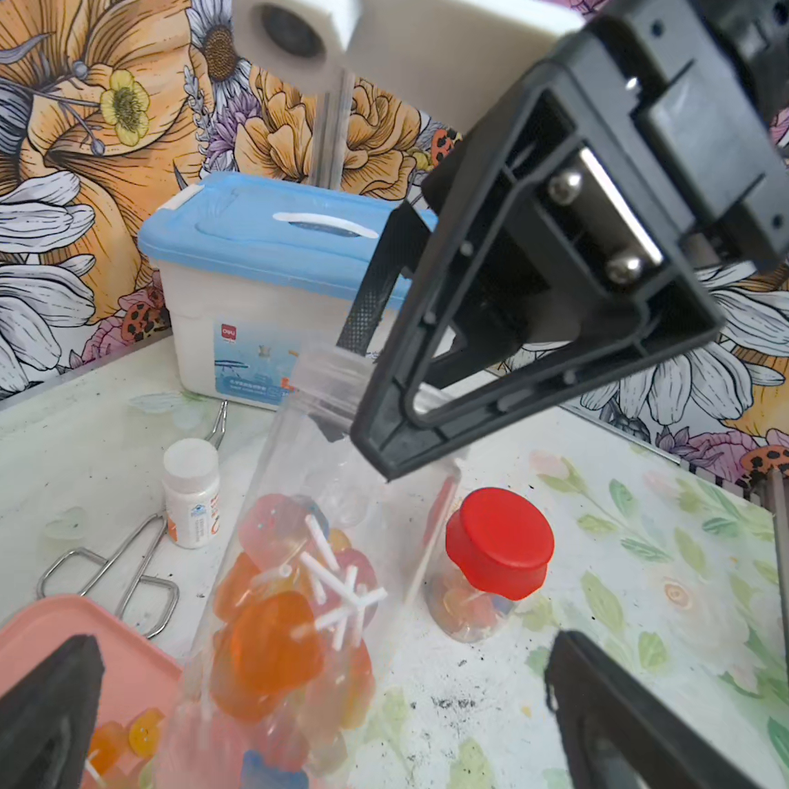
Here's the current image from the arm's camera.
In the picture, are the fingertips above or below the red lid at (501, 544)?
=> below
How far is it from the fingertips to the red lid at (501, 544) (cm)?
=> 25.2
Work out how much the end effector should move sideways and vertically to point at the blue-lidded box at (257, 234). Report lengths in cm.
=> left: 7.3; up: 1.7
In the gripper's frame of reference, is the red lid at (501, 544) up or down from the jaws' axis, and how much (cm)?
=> down: 13.6
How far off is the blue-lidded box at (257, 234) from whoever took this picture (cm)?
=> 46.3
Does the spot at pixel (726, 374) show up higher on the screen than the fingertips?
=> yes
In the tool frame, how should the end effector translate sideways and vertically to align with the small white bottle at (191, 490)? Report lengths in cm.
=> left: 10.8; down: 13.3
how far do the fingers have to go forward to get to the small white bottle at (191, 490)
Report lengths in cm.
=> 23.0
